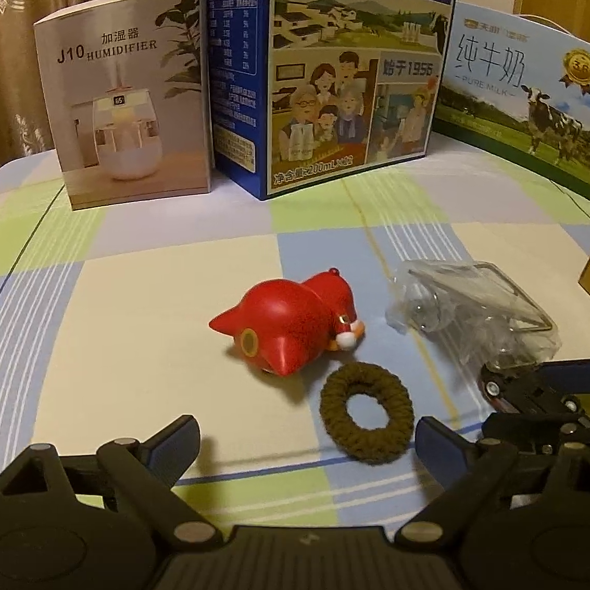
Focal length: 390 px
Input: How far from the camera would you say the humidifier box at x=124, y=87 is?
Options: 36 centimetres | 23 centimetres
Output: 23 centimetres
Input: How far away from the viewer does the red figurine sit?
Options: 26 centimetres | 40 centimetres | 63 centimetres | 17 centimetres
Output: 17 centimetres
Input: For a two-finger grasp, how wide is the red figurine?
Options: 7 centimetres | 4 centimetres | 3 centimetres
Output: 4 centimetres
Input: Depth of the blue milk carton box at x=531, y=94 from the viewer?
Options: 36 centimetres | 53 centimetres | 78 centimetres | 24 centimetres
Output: 36 centimetres
